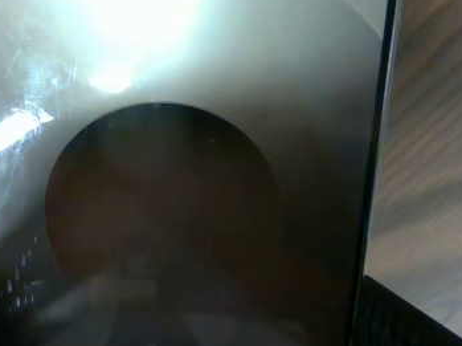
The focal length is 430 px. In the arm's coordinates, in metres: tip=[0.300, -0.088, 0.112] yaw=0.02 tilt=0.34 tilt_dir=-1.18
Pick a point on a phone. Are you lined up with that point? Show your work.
Phone: at (167, 53)
Spot straight below the gripper: (171, 300)
Offset right in the image ≈ 0.002 m
Offset up in the image ≈ 0.049 m
Image right, in the arm's axes = (cos(yaw), sin(yaw)) = (cos(0.02), sin(0.02)) = (1.000, 0.020)
Image up, in the arm's axes = (-sin(yaw), cos(yaw)) = (-0.020, 1.000)
Move = offset right × image right + offset up × image up = 0.002 × (1.000, 0.020) + 0.049 × (-0.020, 1.000) = (0.001, 0.049) m
Target = tip + move = (0.300, -0.088) + (0.001, 0.049) = (0.301, -0.039) m
Distance to move = √(0.001² + 0.049²) = 0.049 m
Lined up (within 0.02 m)? 0.049 ≥ 0.02, so no
